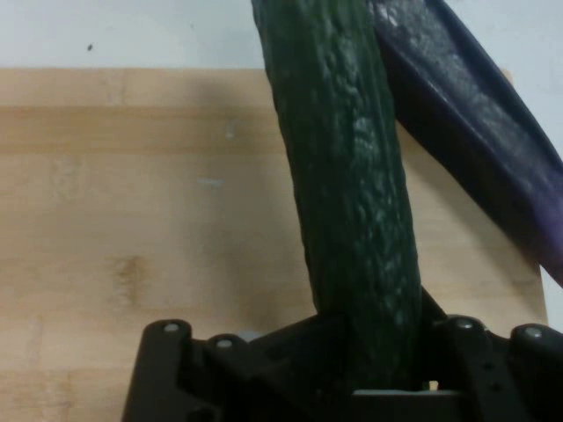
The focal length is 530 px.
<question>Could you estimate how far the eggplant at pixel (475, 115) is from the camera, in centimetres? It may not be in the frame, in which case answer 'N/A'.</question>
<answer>22.6 centimetres</answer>
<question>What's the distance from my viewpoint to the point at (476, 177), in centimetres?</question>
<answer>23.5 centimetres</answer>
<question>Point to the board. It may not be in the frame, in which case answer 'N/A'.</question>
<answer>(133, 221)</answer>
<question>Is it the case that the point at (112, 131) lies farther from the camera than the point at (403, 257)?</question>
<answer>yes</answer>
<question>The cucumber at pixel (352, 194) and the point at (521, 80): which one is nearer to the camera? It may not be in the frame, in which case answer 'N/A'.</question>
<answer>the cucumber at pixel (352, 194)</answer>
